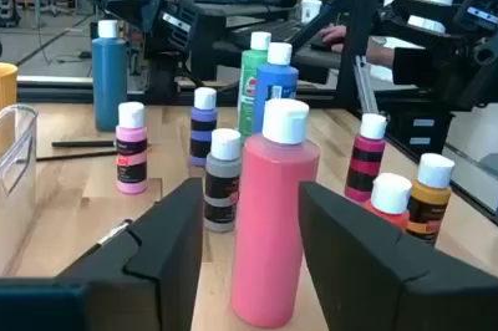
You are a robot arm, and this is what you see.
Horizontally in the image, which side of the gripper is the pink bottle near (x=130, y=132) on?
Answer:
left
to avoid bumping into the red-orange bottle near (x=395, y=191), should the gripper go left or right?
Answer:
left
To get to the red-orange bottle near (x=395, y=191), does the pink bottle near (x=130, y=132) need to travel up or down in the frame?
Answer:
down
